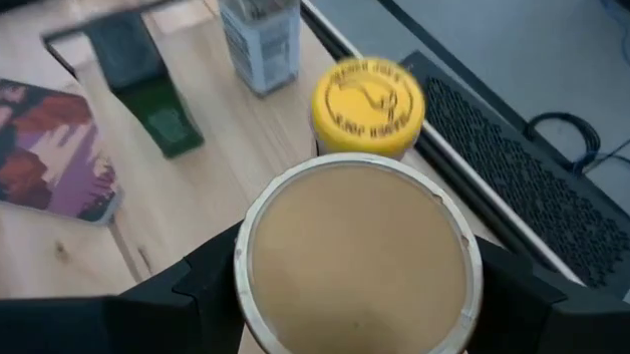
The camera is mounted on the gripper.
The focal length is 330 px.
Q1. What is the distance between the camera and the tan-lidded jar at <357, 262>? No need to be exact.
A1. 8 cm from the camera.

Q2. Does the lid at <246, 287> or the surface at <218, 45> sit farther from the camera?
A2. The surface at <218, 45>, I'd say.

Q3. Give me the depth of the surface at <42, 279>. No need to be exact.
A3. The camera is 34 cm from the surface at <42, 279>.

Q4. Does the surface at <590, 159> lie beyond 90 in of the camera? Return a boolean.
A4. False

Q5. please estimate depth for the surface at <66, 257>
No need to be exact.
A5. The depth is 35 cm.

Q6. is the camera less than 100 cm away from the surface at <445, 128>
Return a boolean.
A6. True

